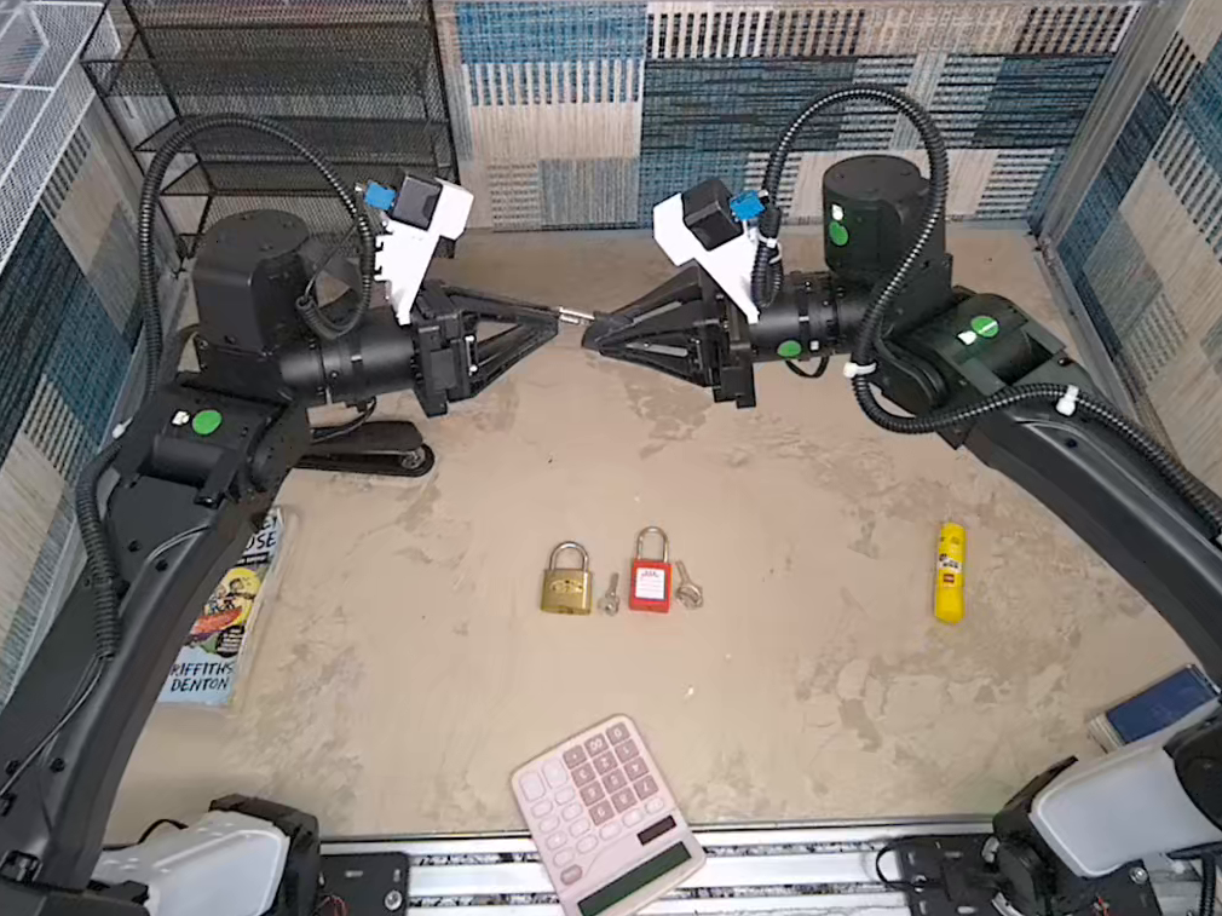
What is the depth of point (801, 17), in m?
1.052
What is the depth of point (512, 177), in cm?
120.9
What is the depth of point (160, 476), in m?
0.479
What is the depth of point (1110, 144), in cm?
114.9
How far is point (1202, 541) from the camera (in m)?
0.450
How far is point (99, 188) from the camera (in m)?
1.106
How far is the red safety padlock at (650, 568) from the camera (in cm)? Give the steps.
True size: about 9.3 cm
Edges: (650, 523), (650, 614)
Size in pixels = 614 - 523 = 91 px
Focal length: about 920 px
Distance from the camera = focal length * true size / size in pixels = 920 * 9.3 / 91 = 94.0 cm
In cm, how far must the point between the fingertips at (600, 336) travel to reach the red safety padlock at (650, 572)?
36.3
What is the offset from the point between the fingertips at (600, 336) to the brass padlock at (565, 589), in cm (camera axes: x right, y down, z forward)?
-2.8, 25.2, 26.8
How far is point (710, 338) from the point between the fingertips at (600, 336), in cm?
8.2
